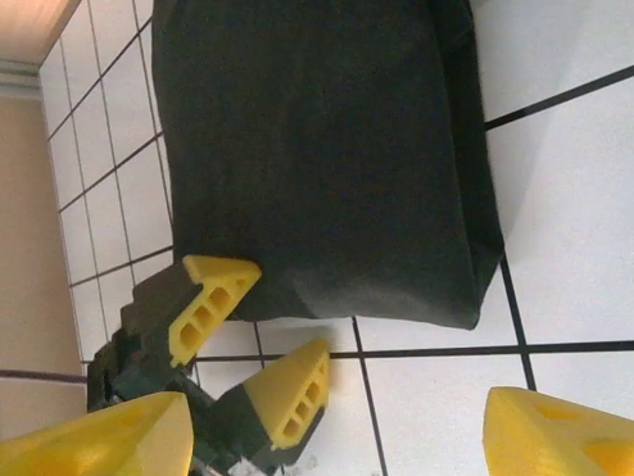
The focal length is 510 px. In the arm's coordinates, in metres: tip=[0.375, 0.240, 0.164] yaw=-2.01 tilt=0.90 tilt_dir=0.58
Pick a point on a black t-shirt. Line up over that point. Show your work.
Black t-shirt: at (315, 109)
Where the gripper would land: (618, 304)
Error right in the picture ≈ -0.122 m
Error up in the picture ≈ 0.088 m
Picture right, in the arm's axes = (cos(yaw), sin(yaw)) = (cos(-2.01), sin(-2.01)) = (-0.425, -0.905)
Picture up, in the arm's axes = (-sin(yaw), cos(yaw)) = (0.905, -0.425)
Move = error right × picture right + error up × picture up = -0.122 × (-0.425, -0.905) + 0.088 × (0.905, -0.425) = (0.131, 0.073) m
Target = tip + move = (0.375, 0.240) + (0.131, 0.073) = (0.506, 0.313) m
Distance to move = √(0.131² + 0.073²) = 0.150 m
Lined up before the move (within 0.02 m)? 0.150 ≥ 0.02, so no
